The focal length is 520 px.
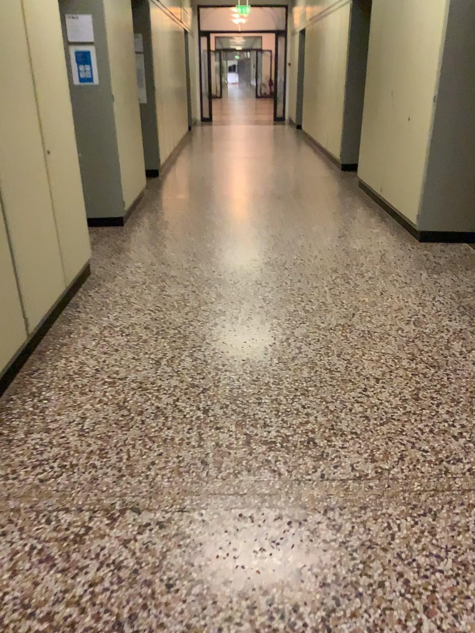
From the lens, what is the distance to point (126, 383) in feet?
8.16

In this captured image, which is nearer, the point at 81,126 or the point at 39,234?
the point at 39,234

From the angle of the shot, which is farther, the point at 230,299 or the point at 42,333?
the point at 230,299

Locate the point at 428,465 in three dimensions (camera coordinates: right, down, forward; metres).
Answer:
(0.72, 0.58, 1.96)

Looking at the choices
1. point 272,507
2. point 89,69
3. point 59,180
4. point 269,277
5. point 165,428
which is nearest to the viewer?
point 272,507

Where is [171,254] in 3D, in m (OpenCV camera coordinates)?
(-0.52, -0.44, 4.18)

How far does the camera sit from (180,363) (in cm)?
266

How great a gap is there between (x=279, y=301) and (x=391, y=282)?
85cm

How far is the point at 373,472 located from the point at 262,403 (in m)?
0.60

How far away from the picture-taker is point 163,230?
15.6 ft

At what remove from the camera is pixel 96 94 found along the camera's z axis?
4.63 meters

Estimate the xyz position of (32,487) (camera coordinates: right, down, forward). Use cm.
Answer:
(-73, 63, 187)

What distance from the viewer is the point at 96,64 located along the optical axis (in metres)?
4.56

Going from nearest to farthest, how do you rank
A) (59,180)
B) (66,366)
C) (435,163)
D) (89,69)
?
1. (66,366)
2. (59,180)
3. (435,163)
4. (89,69)

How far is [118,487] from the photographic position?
6.12ft

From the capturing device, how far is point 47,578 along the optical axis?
154cm

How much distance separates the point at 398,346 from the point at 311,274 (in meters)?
1.10

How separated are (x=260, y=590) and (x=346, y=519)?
1.29 ft

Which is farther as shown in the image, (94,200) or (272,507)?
(94,200)

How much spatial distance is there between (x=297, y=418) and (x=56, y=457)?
3.22 ft

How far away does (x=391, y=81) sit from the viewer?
4859 mm

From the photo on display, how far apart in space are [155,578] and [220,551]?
0.21 meters

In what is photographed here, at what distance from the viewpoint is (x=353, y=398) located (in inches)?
93.6
